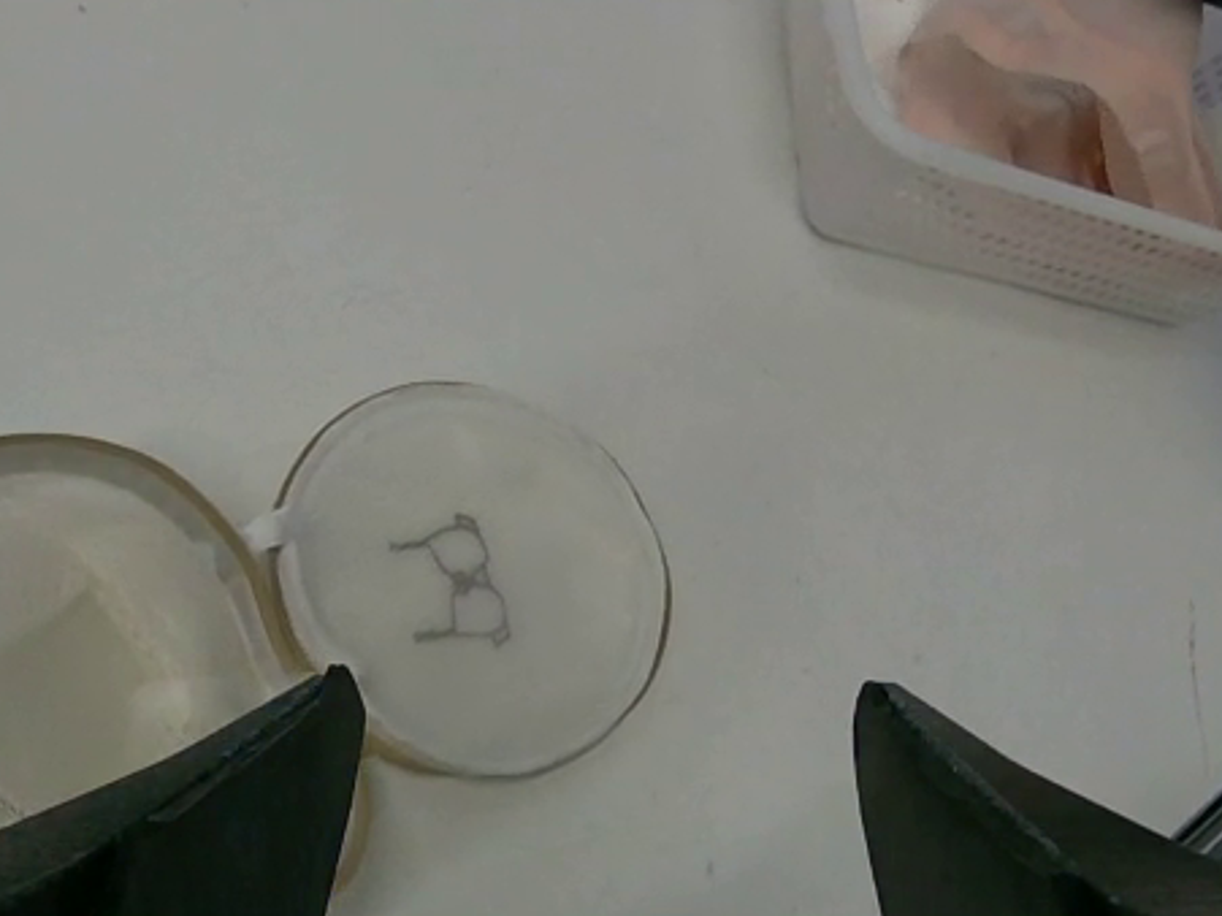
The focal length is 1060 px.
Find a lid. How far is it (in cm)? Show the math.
Position in the image: (467, 551)
Edges: (338, 417), (608, 728)
Apparent size = √((608 − 338)² + (728 − 417)²) = 412 px
Actual size ≈ 16.5 cm
Depth = focal length × actual size ÷ apparent size = 1060 × 16.5 ÷ 412 = 42.5 cm
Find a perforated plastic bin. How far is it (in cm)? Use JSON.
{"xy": [881, 188], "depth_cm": 50.5}
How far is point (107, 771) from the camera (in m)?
0.331
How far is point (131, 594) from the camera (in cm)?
32.7
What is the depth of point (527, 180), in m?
0.506
